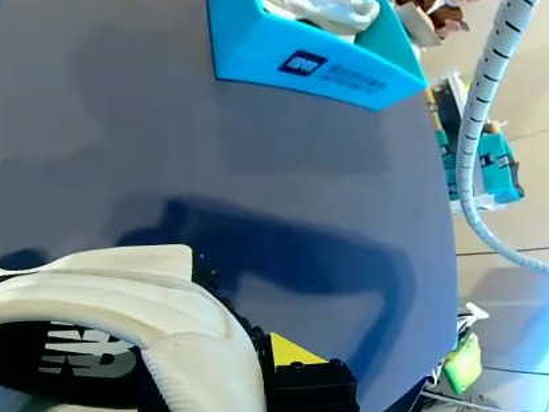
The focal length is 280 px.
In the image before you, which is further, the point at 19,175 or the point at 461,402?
the point at 461,402

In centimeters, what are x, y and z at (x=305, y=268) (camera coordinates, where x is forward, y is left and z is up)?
(39.7, -4.6, -9.0)

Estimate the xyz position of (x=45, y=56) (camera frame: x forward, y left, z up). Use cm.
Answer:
(24.4, 29.8, 21.4)

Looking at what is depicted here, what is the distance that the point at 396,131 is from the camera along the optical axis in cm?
59.6

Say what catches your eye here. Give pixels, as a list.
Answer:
- shoe (73,306)

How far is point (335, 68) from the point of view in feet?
1.269

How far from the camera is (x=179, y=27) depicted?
35.5cm

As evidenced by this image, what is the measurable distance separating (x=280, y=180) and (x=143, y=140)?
19.4 centimetres

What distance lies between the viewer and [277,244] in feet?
1.245

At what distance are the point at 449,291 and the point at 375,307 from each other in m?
0.359

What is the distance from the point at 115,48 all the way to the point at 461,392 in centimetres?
206.0

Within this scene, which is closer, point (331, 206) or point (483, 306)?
point (331, 206)

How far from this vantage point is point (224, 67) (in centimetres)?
35.2

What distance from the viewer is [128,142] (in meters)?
0.296

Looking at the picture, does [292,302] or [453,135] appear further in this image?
[453,135]

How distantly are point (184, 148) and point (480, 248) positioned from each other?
2148 mm

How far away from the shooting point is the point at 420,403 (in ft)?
4.423

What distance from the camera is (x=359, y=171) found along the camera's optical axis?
494 millimetres
